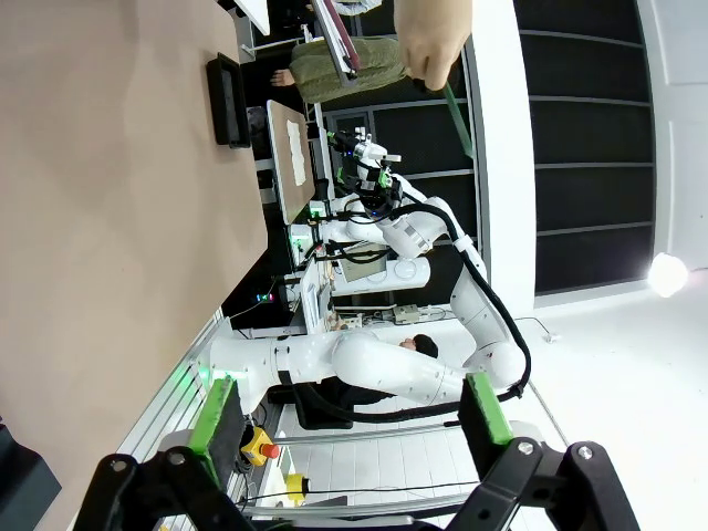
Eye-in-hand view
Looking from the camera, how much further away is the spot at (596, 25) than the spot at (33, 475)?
Around 12.6 feet
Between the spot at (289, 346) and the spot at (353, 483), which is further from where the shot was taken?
The spot at (353, 483)
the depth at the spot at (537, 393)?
Around 11.1 feet
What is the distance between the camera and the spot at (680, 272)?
Around 7.4 feet
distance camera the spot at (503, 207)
Around 15.1 feet
